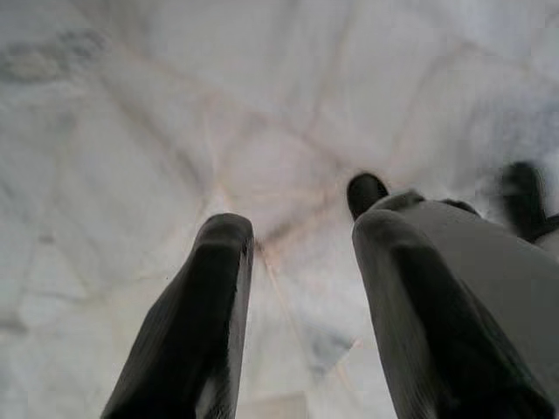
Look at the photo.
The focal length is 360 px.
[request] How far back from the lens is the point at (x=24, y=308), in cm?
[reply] About 82.9 centimetres from the camera.
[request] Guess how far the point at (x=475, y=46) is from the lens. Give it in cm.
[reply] I'd say 56.2 centimetres.
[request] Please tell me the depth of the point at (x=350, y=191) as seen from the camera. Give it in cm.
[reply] Close to 61.2 centimetres.
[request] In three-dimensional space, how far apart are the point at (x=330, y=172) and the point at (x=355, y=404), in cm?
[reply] Approximately 44.8 centimetres.
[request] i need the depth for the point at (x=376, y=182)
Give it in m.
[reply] Close to 0.603 metres.
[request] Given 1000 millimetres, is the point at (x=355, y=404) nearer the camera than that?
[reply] yes
